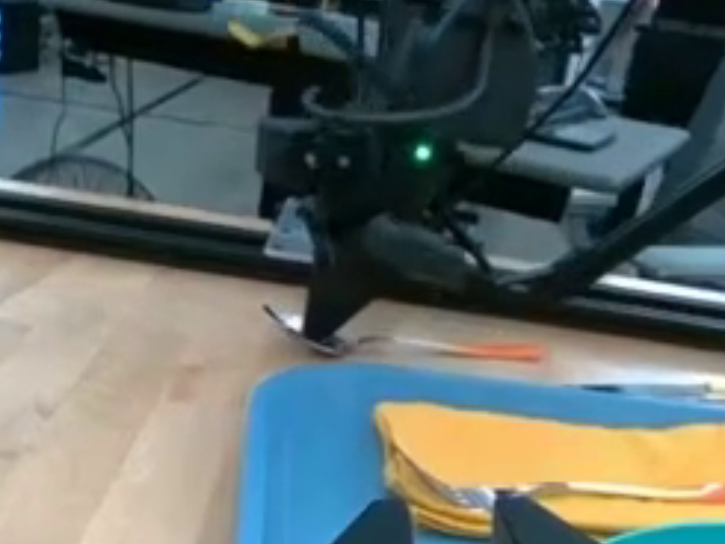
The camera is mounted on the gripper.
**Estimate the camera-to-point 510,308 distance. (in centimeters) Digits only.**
75.5

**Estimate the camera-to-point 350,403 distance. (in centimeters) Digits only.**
53.9

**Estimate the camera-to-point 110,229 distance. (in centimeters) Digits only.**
75.6

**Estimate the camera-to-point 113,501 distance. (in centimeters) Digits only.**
42.1

